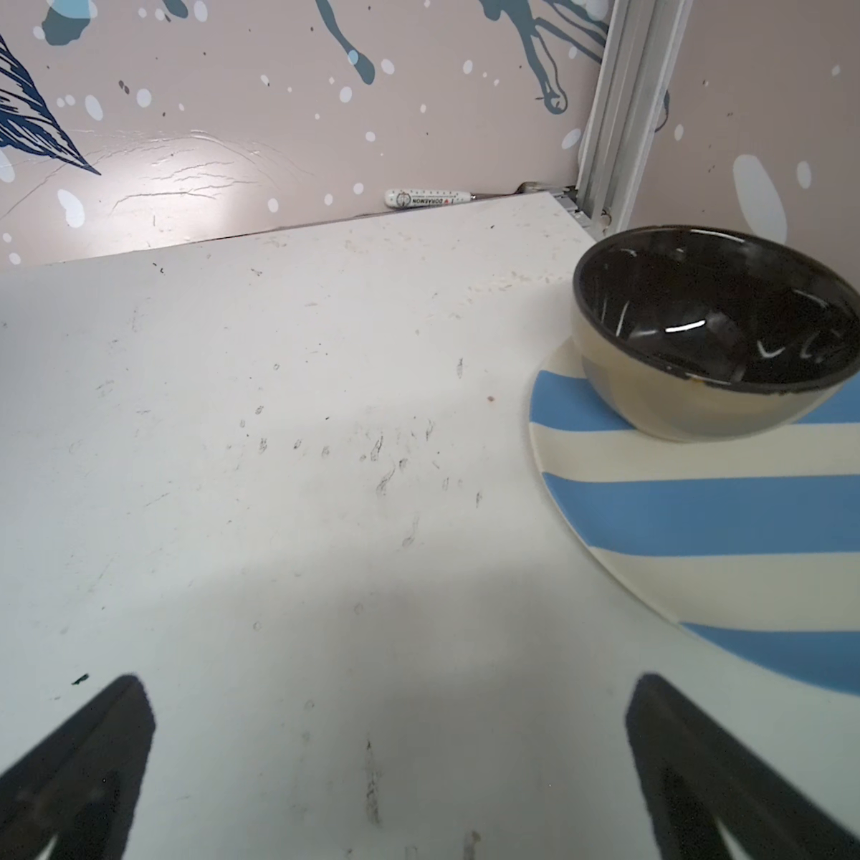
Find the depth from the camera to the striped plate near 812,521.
~20.0 centimeters
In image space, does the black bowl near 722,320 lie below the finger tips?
no
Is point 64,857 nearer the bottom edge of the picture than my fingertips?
yes
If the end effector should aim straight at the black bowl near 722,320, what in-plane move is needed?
right 16.0 centimeters, up 2.6 centimeters
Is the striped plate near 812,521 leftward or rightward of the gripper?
right
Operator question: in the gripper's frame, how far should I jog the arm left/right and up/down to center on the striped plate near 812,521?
right 17.5 centimeters, down 3.5 centimeters
